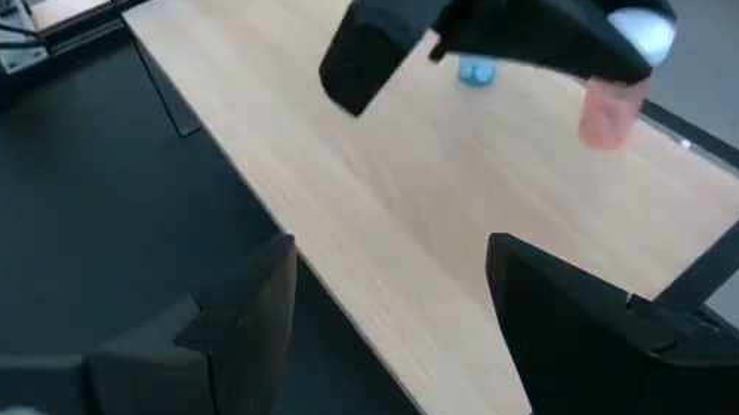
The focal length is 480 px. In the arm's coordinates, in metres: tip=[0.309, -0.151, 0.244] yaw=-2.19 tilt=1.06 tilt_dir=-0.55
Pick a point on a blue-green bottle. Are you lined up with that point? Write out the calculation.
Blue-green bottle: pixel (476, 73)
Where the gripper would land if it went straight down: (400, 386)
Error right in the image ≈ 0.059 m
Error up in the image ≈ 0.172 m
Image right, in the arm's axes = (cos(yaw), sin(yaw)) = (cos(-2.19), sin(-2.19)) = (-0.580, -0.814)
Image up, in the arm's axes = (-sin(yaw), cos(yaw)) = (0.814, -0.580)
Move = error right × image right + error up × image up = 0.059 × (-0.580, -0.814) + 0.172 × (0.814, -0.580) = (0.106, -0.148) m
Target = tip + move = (0.309, -0.151) + (0.106, -0.148) = (0.415, -0.299) m
Length of the move = √(0.106² + (-0.148)²) = 0.182 m
Lined up (within 0.02 m)? 0.182 ≥ 0.02, so no
